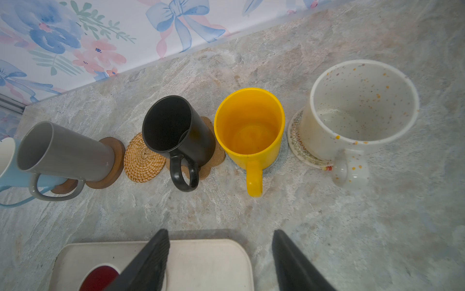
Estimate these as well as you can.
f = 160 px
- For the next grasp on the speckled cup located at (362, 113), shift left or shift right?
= right
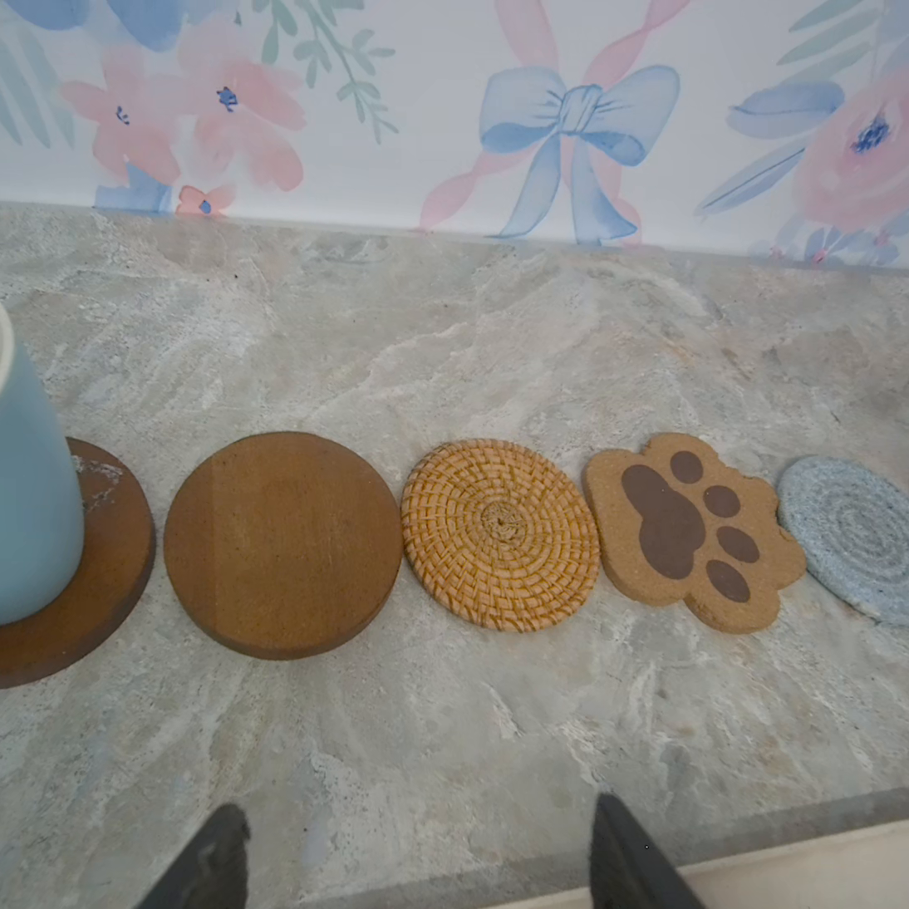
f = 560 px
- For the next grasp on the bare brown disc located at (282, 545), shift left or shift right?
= left
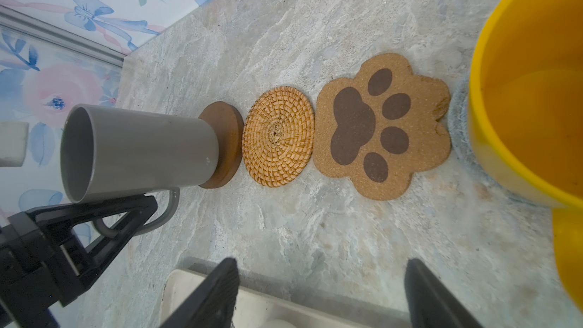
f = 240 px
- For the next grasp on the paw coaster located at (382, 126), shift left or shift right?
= right
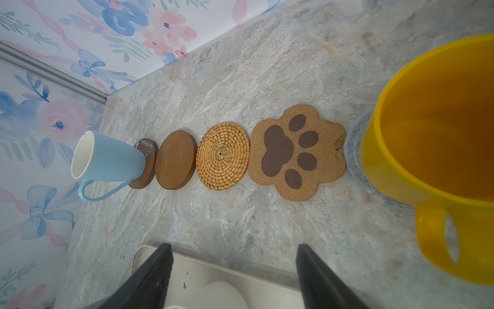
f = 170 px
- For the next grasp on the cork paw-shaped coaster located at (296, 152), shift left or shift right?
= right
